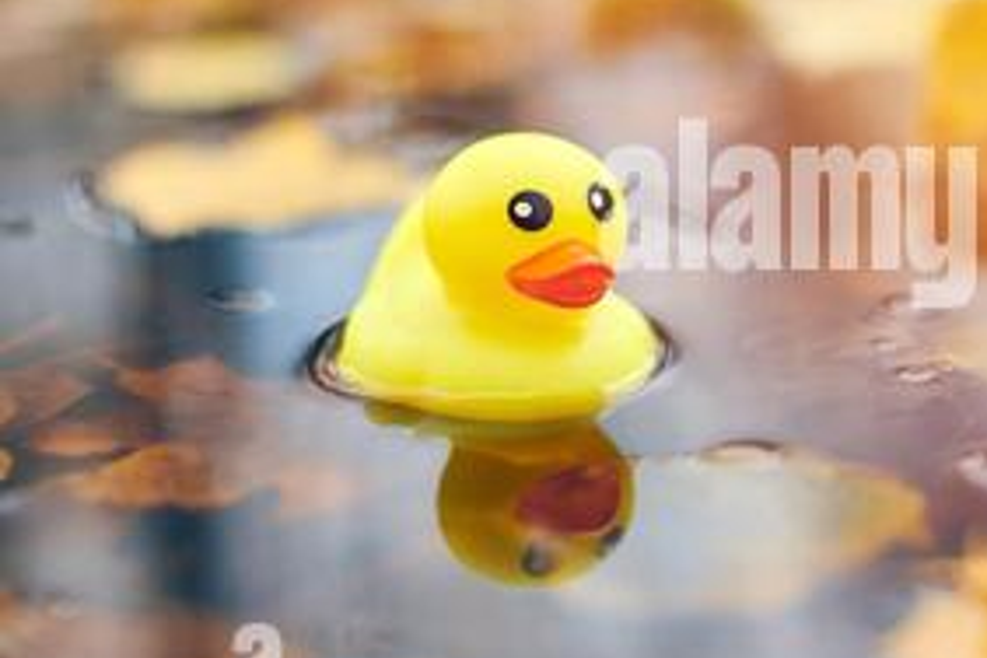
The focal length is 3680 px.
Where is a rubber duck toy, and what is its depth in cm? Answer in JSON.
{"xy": [502, 292], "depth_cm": 53.7}
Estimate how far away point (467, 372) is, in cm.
54.1
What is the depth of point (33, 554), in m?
0.511
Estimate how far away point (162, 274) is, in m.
0.599
